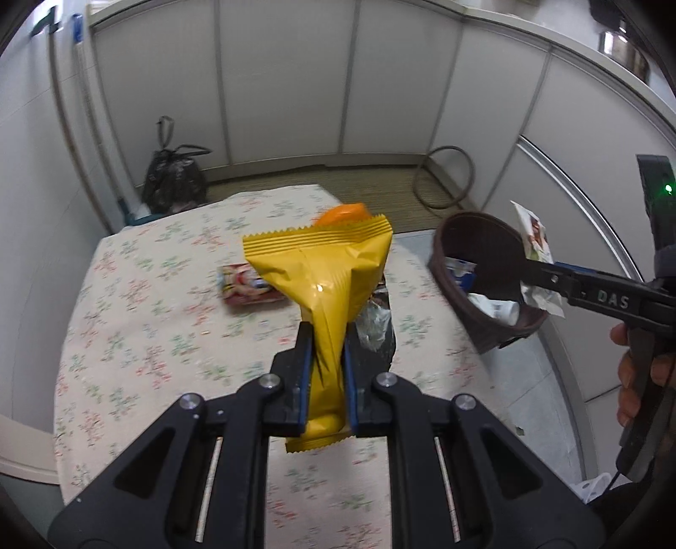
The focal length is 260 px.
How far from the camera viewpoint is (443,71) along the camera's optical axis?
0.682 m

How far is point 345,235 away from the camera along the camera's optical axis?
123mm

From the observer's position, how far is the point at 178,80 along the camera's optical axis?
1.708 ft

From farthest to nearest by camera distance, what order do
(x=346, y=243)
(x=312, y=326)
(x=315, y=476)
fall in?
(x=315, y=476) → (x=346, y=243) → (x=312, y=326)

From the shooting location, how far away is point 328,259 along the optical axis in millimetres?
114

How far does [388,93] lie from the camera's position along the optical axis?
74.2 centimetres

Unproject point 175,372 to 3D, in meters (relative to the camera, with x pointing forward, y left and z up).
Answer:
(0.257, 0.182, -0.129)

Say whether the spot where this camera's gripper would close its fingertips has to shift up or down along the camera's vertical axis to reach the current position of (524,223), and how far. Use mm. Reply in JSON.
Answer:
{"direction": "up", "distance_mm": 70}

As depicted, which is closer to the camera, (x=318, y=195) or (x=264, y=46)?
(x=318, y=195)

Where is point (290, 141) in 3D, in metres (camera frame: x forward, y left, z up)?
(0.821, 0.124, 0.431)

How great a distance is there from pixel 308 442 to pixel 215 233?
0.367 metres

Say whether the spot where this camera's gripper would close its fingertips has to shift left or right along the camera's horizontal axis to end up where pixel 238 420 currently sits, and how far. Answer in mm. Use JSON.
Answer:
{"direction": "left", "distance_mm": 22}

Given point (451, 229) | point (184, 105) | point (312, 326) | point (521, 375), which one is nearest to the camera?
point (312, 326)

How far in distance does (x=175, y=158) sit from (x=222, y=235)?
42.8cm

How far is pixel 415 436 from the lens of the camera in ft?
0.165

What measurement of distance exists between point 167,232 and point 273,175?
2.026 ft

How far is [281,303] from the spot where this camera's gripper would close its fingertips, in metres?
0.208

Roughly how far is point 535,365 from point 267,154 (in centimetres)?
110.9

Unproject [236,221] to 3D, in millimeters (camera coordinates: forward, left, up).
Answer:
(412, 150, 74)

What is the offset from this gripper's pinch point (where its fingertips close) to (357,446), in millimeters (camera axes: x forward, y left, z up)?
(98, -33, -159)

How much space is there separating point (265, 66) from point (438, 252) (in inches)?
27.40

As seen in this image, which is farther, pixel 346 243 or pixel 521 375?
pixel 521 375

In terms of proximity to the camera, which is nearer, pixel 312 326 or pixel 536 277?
pixel 312 326

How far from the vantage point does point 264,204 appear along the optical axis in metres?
0.443

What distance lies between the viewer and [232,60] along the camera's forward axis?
1.747 ft

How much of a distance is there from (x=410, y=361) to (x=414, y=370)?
0.039ft

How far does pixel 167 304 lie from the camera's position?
30.6cm
